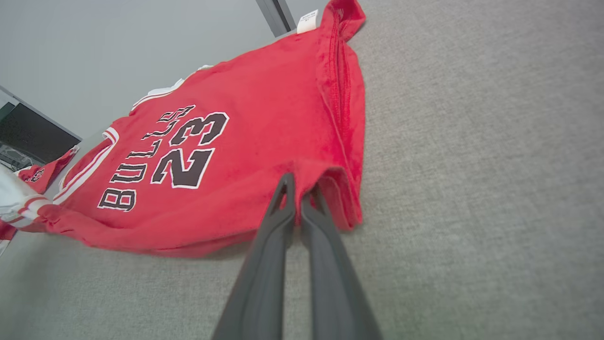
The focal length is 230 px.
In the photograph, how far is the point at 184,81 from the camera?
14.23 inches

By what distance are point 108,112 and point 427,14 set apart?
1.067 meters

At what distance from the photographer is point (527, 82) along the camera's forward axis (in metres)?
0.130

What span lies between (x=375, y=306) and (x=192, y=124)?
24.7cm

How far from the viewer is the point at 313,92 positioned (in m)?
0.198

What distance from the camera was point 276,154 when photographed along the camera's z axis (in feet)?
0.573

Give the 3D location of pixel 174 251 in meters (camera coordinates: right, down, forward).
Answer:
(-0.093, 0.062, 0.167)

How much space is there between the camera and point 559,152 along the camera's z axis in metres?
0.105

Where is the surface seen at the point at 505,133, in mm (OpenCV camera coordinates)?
(109, -18, 120)

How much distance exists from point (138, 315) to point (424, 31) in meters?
0.315

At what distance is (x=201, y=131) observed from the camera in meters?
0.238

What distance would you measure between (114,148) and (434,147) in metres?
0.395

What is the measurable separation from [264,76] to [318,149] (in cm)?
13.8

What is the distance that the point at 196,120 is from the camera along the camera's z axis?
10.16 inches

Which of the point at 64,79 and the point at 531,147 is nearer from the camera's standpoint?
the point at 531,147

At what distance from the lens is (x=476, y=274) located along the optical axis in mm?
96

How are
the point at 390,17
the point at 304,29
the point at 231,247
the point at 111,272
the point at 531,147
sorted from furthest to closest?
1. the point at 304,29
2. the point at 390,17
3. the point at 111,272
4. the point at 231,247
5. the point at 531,147

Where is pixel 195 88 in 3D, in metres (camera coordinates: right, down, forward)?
(-0.151, -0.113, 0.327)

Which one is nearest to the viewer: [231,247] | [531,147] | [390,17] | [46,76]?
[531,147]

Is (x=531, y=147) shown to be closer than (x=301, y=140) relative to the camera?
Yes

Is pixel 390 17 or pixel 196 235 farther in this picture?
pixel 390 17

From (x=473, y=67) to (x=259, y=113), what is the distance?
0.548ft

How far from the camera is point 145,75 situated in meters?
0.725
